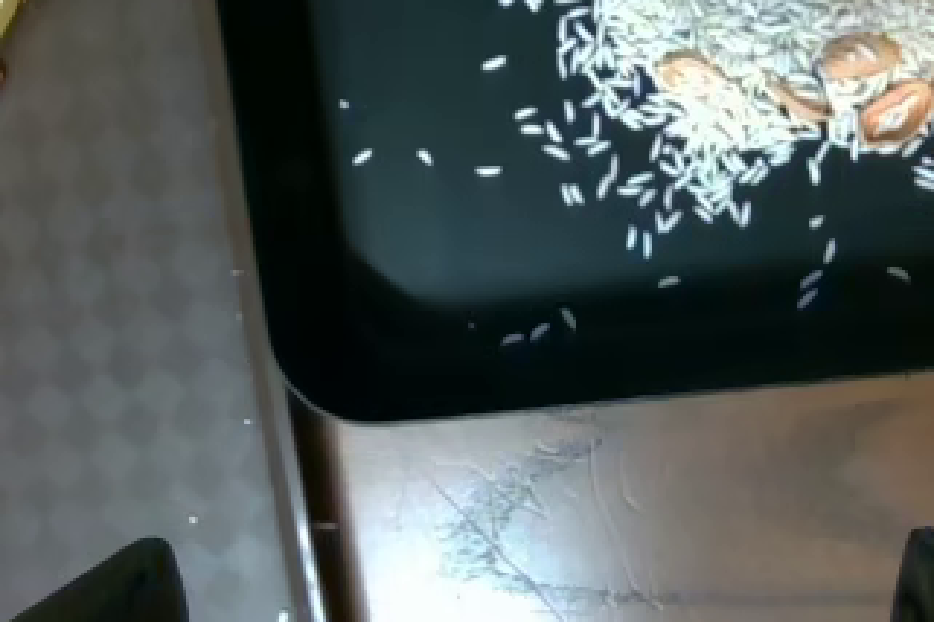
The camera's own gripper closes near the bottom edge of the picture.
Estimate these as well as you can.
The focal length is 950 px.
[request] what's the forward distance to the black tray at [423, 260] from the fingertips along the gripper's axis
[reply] Roughly 165 millimetres
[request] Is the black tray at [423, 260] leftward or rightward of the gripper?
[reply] Left
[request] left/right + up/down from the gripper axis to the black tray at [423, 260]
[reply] 28 millimetres to the left, then 34 millimetres down
